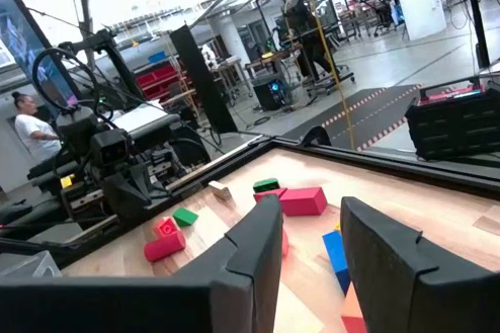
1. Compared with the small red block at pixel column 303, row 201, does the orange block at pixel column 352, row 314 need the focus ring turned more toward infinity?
no
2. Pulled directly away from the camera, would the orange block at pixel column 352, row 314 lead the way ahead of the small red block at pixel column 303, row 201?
no
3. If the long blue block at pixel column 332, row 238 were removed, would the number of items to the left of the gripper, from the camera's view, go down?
no
